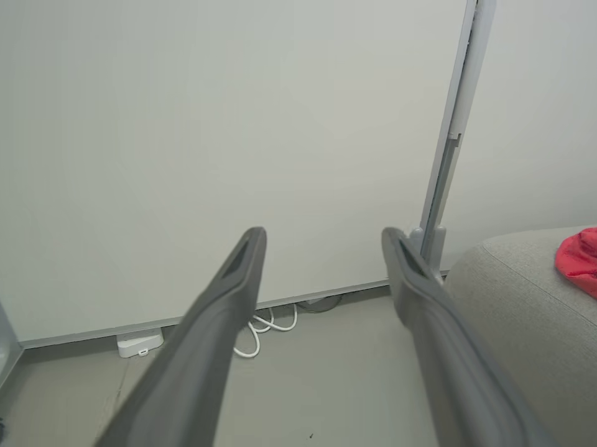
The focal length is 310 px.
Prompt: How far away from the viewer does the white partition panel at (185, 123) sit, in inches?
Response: 22 in.

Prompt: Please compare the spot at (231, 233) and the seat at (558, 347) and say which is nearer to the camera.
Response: The seat at (558, 347).

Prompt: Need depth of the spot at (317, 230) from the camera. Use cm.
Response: 73 cm.

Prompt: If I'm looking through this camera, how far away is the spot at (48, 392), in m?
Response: 0.64 m.

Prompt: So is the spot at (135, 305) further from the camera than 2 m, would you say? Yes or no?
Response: No.

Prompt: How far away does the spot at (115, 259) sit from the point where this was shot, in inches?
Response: 25 in.

